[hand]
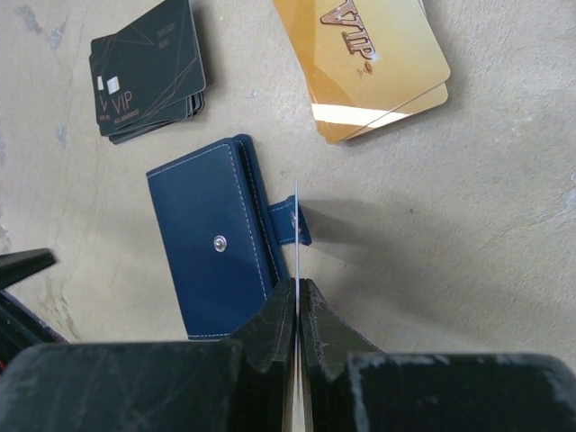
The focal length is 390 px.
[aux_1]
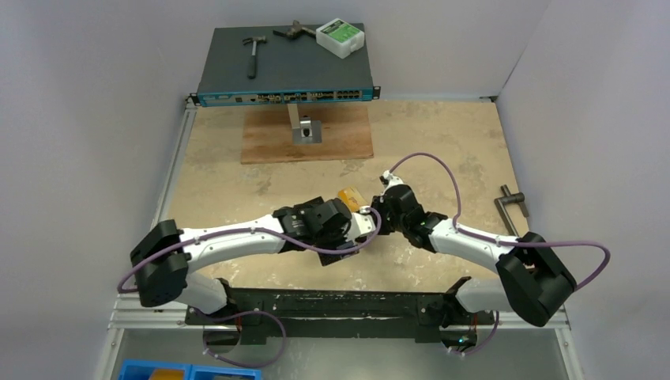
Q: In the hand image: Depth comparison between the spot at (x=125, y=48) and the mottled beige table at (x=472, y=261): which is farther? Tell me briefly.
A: I'd go with the spot at (x=125, y=48).
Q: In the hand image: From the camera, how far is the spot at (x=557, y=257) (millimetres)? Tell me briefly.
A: Approximately 140 mm.
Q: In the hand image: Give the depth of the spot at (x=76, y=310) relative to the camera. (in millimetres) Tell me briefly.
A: Around 334 mm.
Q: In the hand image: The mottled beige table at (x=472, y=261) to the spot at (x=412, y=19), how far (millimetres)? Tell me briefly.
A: 98 mm or so.
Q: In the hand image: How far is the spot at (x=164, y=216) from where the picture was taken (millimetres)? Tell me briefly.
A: It's roughly 235 mm from the lens.
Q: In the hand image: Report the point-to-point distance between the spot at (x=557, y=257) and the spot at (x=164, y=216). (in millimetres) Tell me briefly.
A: roughly 199 mm
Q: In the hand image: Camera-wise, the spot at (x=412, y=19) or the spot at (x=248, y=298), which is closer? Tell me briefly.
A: Pretty sure it's the spot at (x=412, y=19).
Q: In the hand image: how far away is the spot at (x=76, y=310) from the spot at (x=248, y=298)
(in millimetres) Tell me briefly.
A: They're about 208 mm apart.
